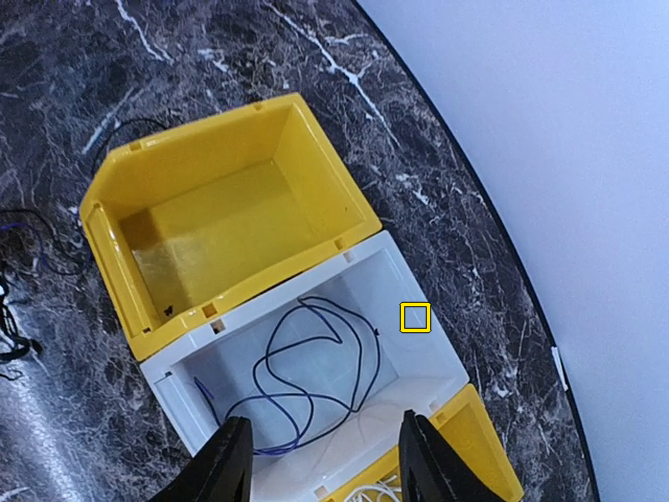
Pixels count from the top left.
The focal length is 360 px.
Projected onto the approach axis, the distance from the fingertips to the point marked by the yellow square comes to 129 millimeters.
